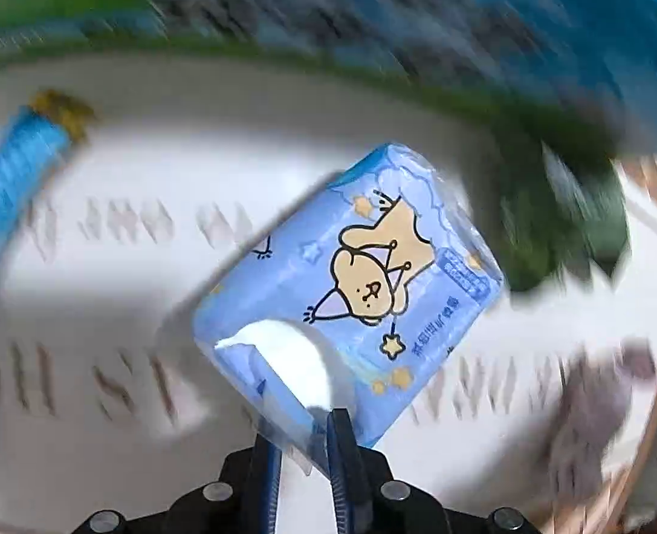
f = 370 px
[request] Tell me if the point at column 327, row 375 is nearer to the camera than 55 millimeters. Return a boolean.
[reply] false
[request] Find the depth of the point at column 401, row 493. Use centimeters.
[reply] 6.5 centimeters
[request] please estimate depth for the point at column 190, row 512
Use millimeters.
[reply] 55 millimeters
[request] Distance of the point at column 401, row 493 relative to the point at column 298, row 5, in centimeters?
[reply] 13.1 centimeters
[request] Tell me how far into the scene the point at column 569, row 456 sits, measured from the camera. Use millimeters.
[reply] 161 millimeters
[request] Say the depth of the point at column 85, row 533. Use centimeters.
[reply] 4.4 centimeters
